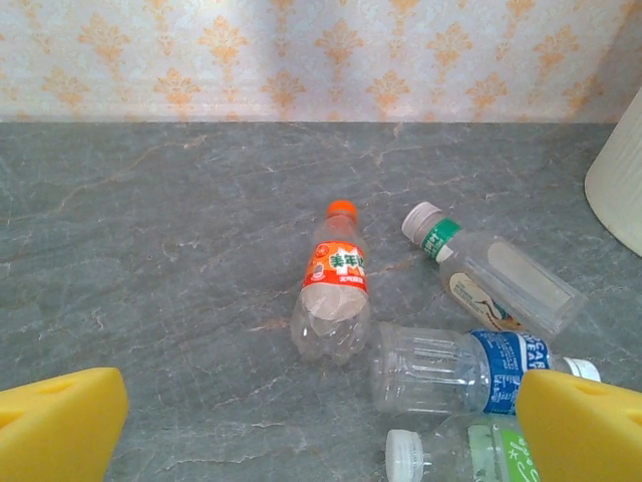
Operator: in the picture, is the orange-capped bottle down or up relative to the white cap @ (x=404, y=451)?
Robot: up
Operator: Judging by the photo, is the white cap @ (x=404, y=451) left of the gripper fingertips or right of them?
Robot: right
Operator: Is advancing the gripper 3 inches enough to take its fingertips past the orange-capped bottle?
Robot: Nope
